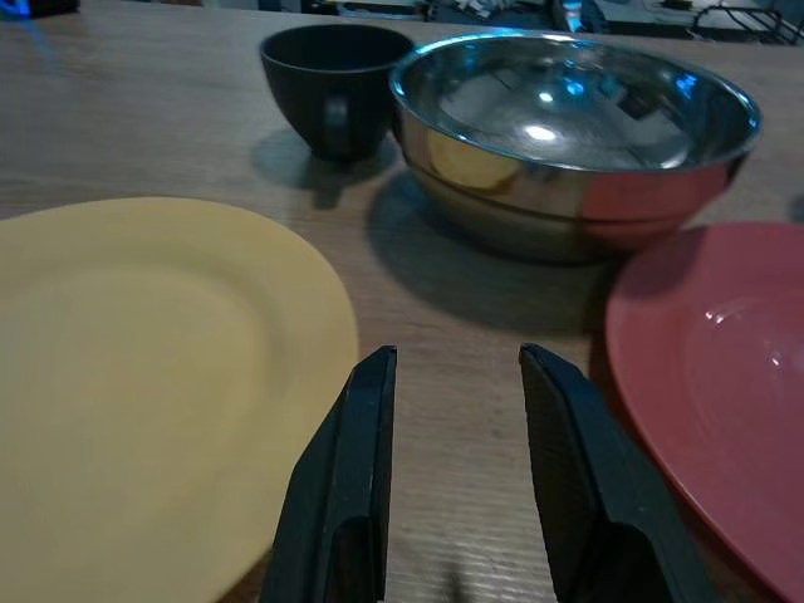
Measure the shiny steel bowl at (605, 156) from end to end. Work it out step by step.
Real size: about 13.9 cm
Edges: (401, 117), (730, 181)
Size in the image = sqrt((730 - 401)^2 + (181 - 117)^2) = 335 px
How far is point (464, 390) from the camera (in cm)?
18.5
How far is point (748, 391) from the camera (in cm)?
18.9
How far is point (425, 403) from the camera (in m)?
0.182
